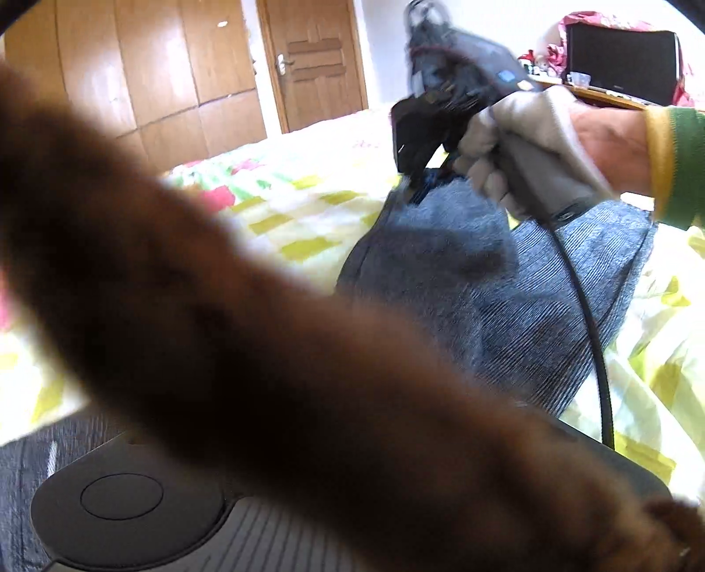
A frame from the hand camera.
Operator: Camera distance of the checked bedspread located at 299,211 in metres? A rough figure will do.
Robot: Approx. 0.4 meters
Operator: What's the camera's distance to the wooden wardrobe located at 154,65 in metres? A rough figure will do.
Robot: Approx. 1.4 meters
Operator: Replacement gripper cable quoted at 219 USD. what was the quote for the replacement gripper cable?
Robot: It was quoted at 219 USD.
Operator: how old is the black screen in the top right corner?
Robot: can't tell from a photo
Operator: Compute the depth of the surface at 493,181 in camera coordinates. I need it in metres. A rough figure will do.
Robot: Approx. 0.2 meters
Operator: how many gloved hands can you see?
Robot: just one
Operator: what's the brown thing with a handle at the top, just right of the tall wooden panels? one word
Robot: Door
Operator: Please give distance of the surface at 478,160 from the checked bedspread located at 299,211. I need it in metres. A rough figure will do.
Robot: Approx. 0.3 meters
